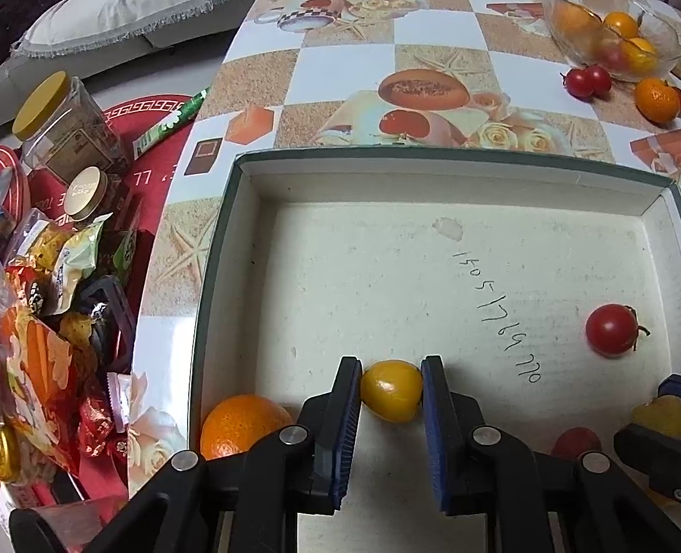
The spot at (551,196) appears at a camera distance of 144 mm.
The spot at (459,473) appears at a camera distance of 68 mm.
The spot at (153,453) appears at a camera distance of 138 mm.
